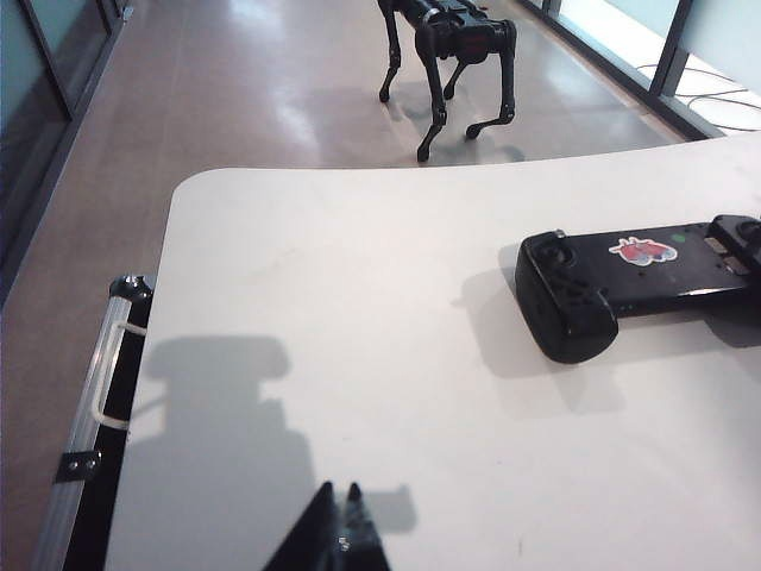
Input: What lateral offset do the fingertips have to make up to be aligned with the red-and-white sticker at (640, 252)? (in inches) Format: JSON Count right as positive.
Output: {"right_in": 7.9}
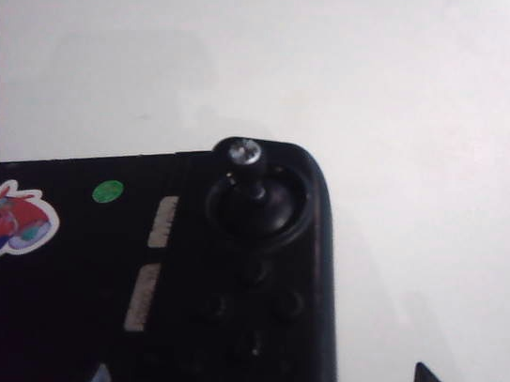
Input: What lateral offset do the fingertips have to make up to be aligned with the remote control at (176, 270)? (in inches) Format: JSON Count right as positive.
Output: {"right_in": -1.0}
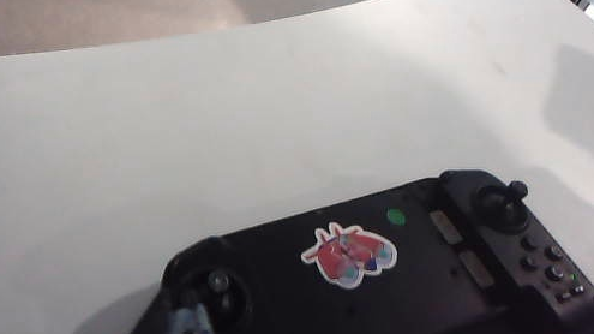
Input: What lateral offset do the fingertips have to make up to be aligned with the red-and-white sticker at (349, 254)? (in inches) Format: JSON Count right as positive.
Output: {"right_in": 2.8}
